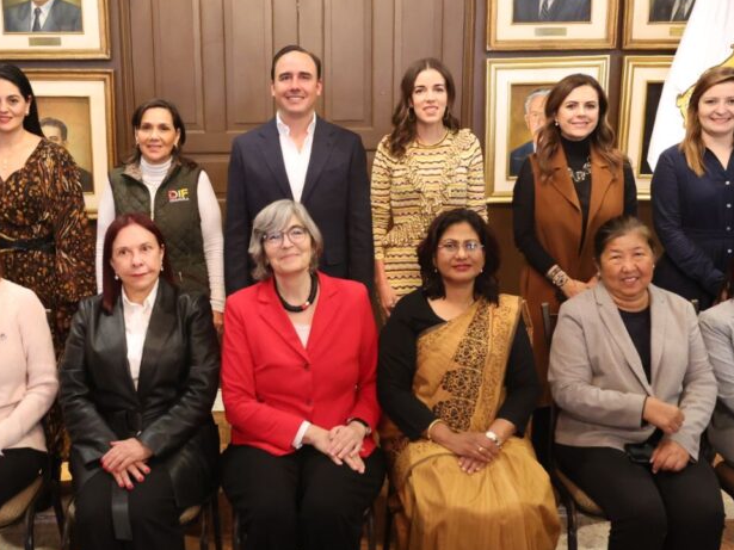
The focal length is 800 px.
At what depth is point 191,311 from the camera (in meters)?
2.76

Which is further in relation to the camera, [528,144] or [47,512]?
[528,144]

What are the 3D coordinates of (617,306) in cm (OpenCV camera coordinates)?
(89, 12, 297)

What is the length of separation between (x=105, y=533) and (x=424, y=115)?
7.04ft

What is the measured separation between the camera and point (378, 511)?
3.79 meters

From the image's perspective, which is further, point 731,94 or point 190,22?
point 190,22

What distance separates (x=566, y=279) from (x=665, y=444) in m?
0.91

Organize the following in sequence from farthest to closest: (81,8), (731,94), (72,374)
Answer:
(81,8), (731,94), (72,374)

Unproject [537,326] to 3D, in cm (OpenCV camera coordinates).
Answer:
(78, 24, 377)

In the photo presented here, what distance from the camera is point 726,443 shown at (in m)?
3.00

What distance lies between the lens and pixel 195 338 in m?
2.75

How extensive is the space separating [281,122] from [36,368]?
1456 millimetres

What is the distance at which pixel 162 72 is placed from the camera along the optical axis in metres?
4.98

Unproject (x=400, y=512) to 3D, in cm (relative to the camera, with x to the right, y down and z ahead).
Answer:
(11, 79, 266)

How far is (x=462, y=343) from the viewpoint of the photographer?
9.19ft

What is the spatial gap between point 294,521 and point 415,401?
0.62 meters

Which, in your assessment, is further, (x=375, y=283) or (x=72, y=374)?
(x=375, y=283)

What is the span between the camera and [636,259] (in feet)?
9.56

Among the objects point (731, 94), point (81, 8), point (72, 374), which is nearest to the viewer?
point (72, 374)

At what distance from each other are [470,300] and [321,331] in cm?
56

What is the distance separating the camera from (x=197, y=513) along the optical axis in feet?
8.45

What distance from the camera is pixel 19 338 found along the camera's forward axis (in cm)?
271

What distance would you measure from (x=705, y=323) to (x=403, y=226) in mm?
1265
